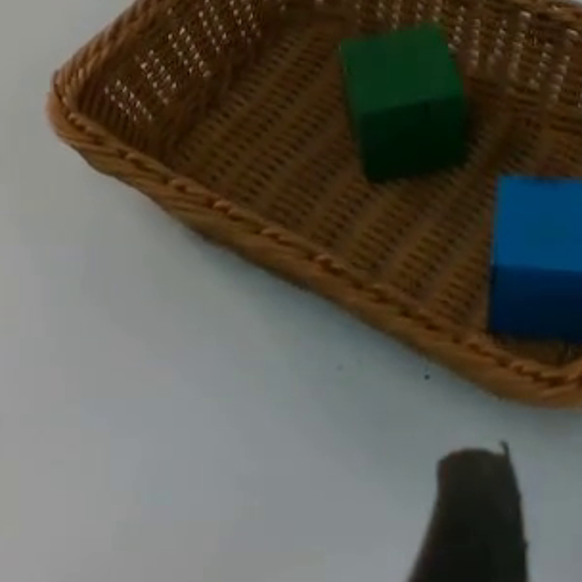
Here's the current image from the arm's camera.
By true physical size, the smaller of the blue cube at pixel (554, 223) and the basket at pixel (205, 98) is the blue cube.
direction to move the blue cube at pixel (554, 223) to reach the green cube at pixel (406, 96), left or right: left
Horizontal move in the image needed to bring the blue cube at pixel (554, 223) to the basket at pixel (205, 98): left.
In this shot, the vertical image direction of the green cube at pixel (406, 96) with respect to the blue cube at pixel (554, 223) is up.
